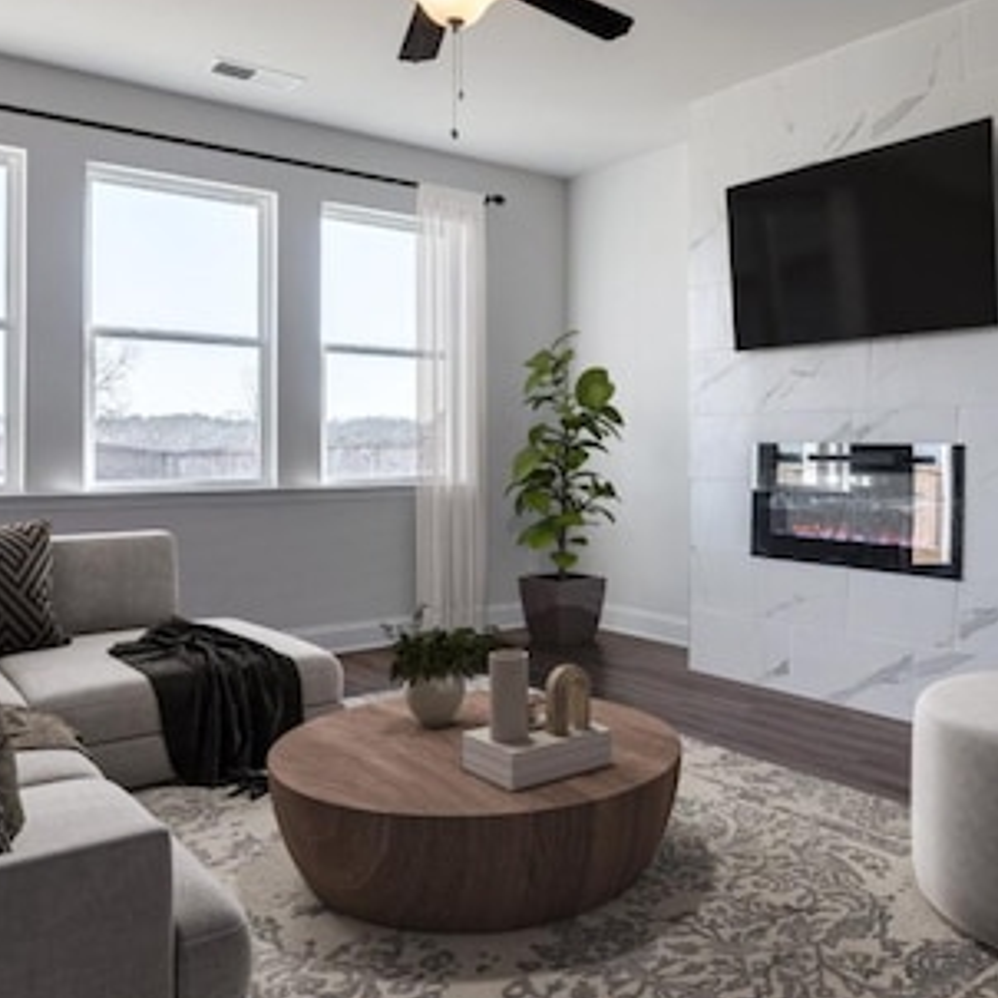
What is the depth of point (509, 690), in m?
2.492
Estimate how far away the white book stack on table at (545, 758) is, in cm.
243.9
